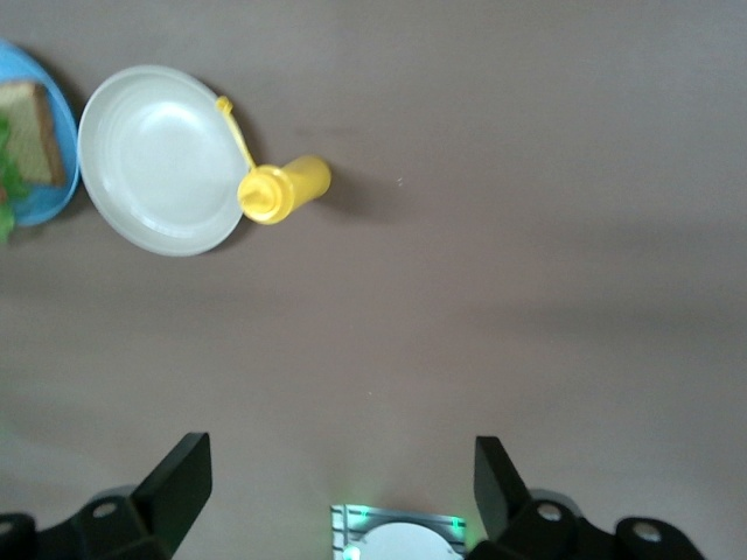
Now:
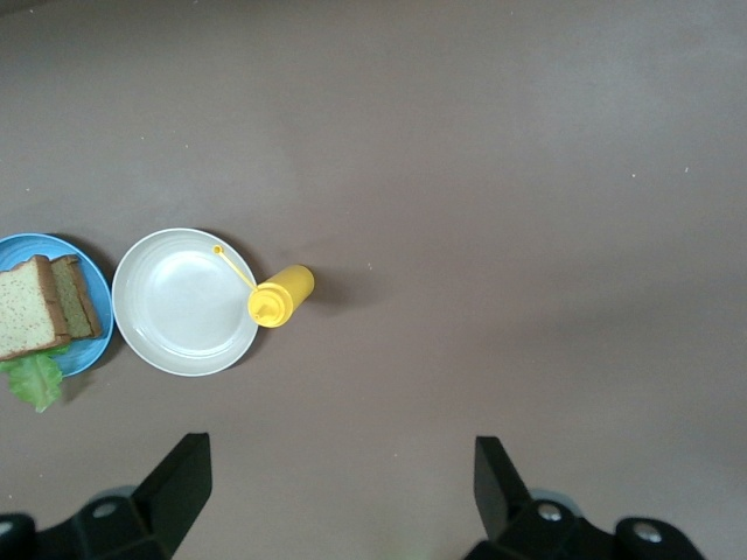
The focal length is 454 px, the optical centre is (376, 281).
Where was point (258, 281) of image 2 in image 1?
[258, 161]
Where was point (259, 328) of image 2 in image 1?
[243, 217]
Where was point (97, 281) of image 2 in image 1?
[64, 112]
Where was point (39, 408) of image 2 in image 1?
out of view
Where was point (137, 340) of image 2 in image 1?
[102, 196]
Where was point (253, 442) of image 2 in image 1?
[217, 340]
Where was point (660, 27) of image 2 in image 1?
out of view
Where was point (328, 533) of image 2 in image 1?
[278, 448]
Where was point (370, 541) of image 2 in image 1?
[319, 466]
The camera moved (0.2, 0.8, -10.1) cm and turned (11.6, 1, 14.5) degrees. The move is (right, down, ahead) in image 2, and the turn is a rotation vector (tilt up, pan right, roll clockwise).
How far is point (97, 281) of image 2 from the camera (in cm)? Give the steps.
Same point in image 1: (64, 112)
Lens distortion: small
Corrected for the turn = (64, 112) rotated by (-11.6, -1, -14.5) degrees = (43, 289)
Shift in x = 43 - 97 = -54 px
Pixels from centre = 43 - 376 = -333 px
Depth = (focal length * move right - pixels from centre * move ahead) / shift = (454 * 0.2 - (-333) * (-10.1)) / (-54) = (90.8 - 3363.3) / (-54) = -3272.5 / (-54) = 60.6 cm
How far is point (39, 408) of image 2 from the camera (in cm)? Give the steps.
Same point in image 1: out of view, so can't triangulate
Depth by eye ≈ 60.8 cm
